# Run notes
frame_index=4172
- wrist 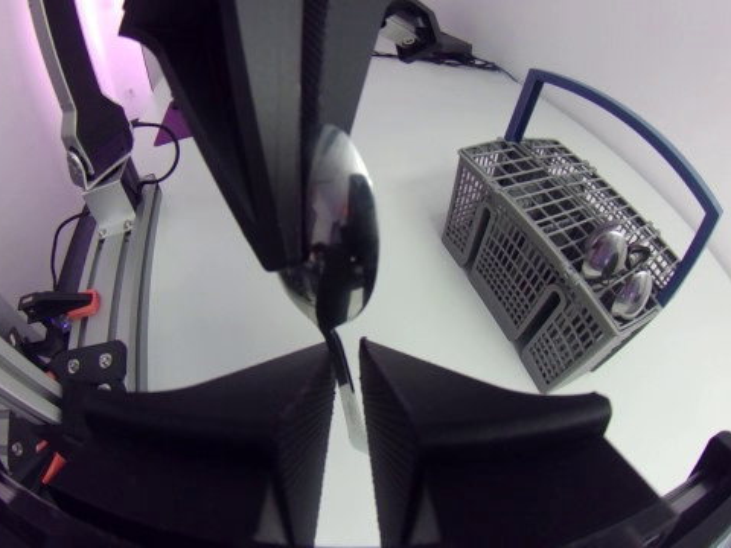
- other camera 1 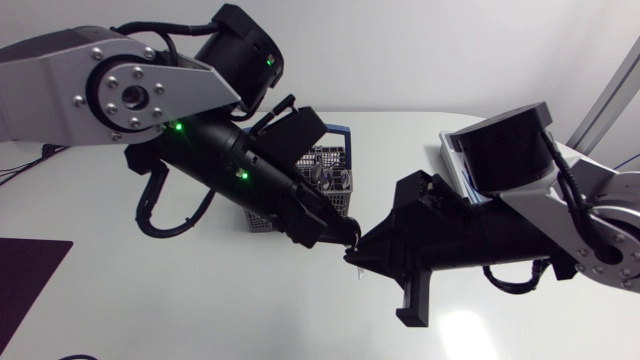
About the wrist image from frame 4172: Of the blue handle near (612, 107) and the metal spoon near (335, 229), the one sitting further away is the blue handle.
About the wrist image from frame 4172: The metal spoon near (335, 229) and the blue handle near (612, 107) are 26 centimetres apart.
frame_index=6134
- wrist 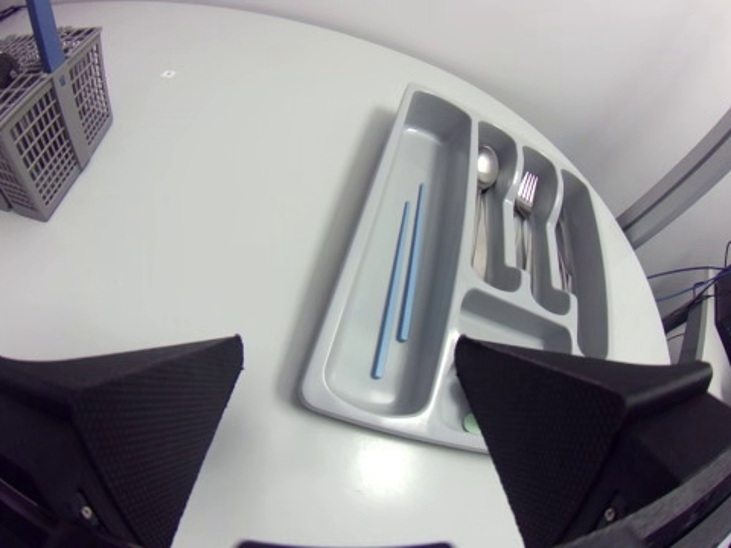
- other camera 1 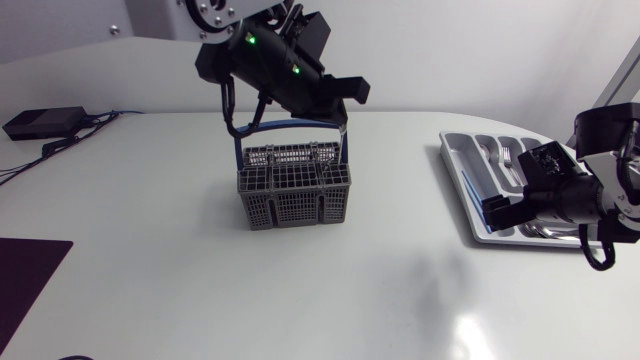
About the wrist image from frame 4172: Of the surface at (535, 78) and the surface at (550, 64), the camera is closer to the surface at (535, 78).
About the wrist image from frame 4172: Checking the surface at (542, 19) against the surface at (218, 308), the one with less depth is the surface at (218, 308).
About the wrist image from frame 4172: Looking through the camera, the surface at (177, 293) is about 34 centimetres away.
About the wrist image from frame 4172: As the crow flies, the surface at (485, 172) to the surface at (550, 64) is 70 centimetres.
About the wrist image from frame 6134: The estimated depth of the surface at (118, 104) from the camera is 29 centimetres.
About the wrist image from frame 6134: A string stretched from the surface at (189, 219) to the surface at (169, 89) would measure 21 centimetres.
